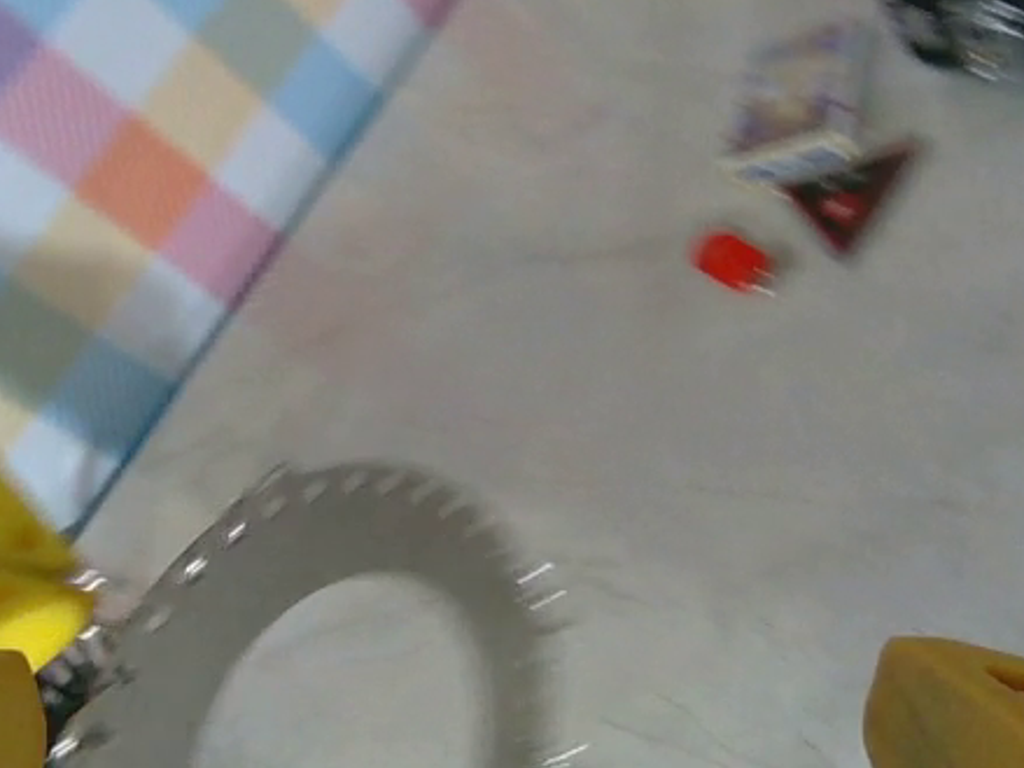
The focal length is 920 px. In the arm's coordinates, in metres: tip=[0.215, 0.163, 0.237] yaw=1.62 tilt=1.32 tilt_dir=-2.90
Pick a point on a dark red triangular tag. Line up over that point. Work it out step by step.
Dark red triangular tag: pixel (838, 201)
Going straight down, the gripper lands: below the picture
Error right in the picture ≈ 0.046 m
Error up in the picture ≈ 0.294 m
Picture right, in the arm's axes = (cos(yaw), sin(yaw)) = (cos(1.62), sin(1.62)) = (-0.049, 0.999)
Picture up, in the arm's axes = (-sin(yaw), cos(yaw)) = (-0.999, -0.049)
Move = error right × picture right + error up × picture up = 0.046 × (-0.049, 0.999) + 0.294 × (-0.999, -0.049) = (-0.296, 0.032) m
Goal = tip + move = (0.215, 0.163) + (-0.296, 0.032) = (-0.081, 0.195) m
Distance to move = √((-0.296)² + 0.032²) = 0.298 m
Lined up before the move (within 0.02 m)? 0.298 ≥ 0.02, so no
